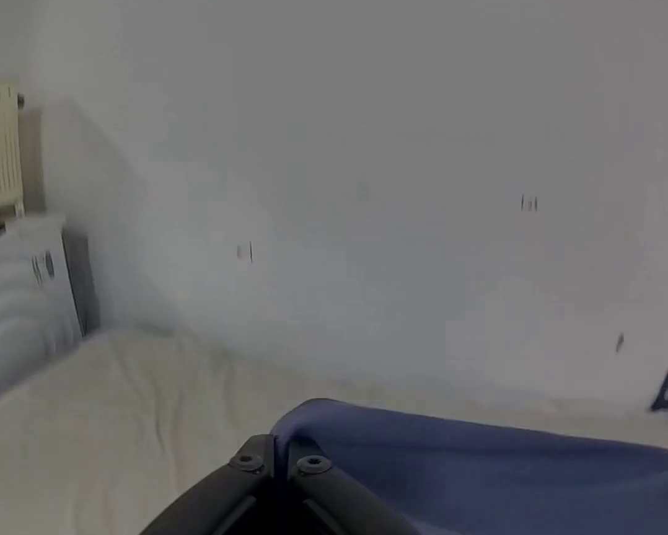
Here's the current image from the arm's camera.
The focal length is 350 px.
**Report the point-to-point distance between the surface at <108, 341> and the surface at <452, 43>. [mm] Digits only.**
1070

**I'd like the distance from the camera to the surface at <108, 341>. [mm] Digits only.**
780

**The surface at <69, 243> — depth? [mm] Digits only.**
1020

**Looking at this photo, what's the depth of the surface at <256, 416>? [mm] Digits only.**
627

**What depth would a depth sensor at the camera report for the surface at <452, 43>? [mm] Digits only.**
605

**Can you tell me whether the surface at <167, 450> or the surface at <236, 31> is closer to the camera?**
surface at <167, 450>

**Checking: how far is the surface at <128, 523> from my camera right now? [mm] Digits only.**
352

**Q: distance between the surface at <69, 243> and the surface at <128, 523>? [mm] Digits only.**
1045

